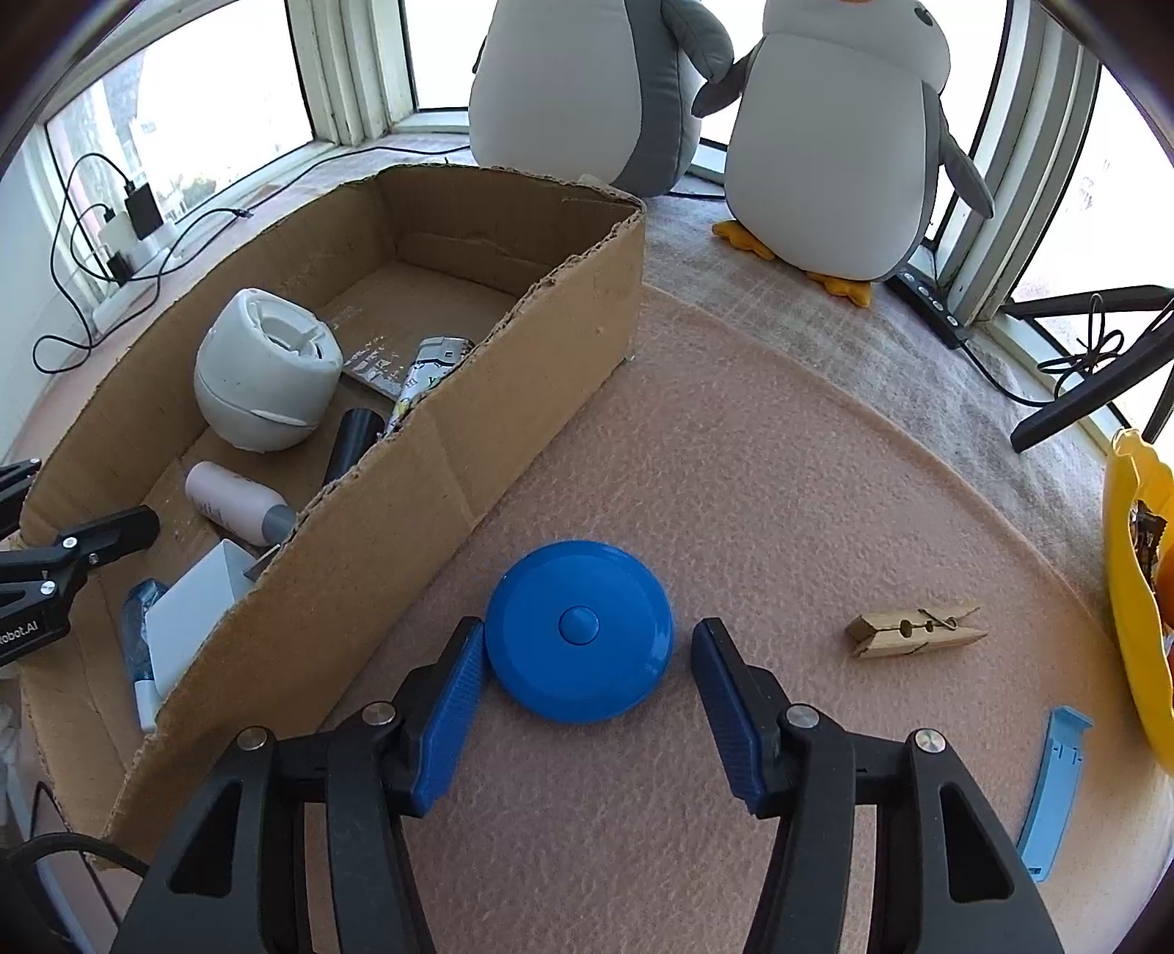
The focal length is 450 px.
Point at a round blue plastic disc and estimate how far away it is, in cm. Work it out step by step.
Location: (577, 621)
Edge pixels: (485, 632), (672, 632)
Span in the image = 672 − 485 = 187 px
Real span ≈ 4.8 cm
Depth = focal length × real span ÷ span in the image = 450 × 4.8 ÷ 187 = 11.6 cm
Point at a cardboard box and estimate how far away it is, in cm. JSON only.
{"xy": [527, 266], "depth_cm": 17.5}
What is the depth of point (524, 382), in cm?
11.1
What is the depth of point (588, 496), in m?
0.147
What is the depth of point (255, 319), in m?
0.112
